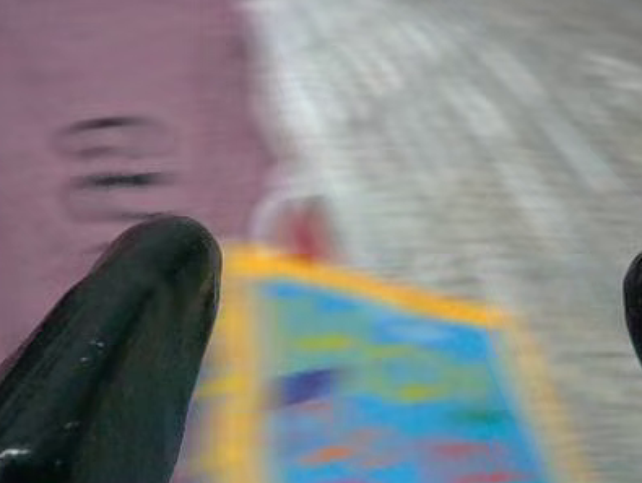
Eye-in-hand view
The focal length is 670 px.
Question: Is pixel (5, 117) out past 17 centimeters from the camera? Answer yes or no.
Answer: Yes.

Question: I'd like the distance from the camera to pixel (353, 348). In cm, please. Tell me briefly.
Answer: 29.7 centimeters.

Question: From the camera, how far is pixel (49, 215)? In cm, please. Tell me briefly.
Answer: Around 32.3 centimeters.

Question: What depth does the camera see pixel (30, 192) at? In cm, please. Tell me briefly.
Answer: Estimated at 33.2 centimeters.

Question: If I drew a straight line from pixel (5, 117) to pixel (49, 405), how long would it be? In cm, please. Tell me briefly.
Answer: roughly 35.7 centimeters

Question: depth from camera for pixel (301, 8)
In cm, please. Tell me briefly.
Answer: Somewhere near 64.7 centimeters.

Question: What distance is pixel (49, 405) from the camera at? In cm, please. Answer in a sentence.
Answer: The camera is 6.2 centimeters from pixel (49, 405).

Question: Along the viewing direction, how far away is pixel (265, 413)? In cm, please. Answer in a sentence.
Answer: The camera is 25.1 centimeters from pixel (265, 413).

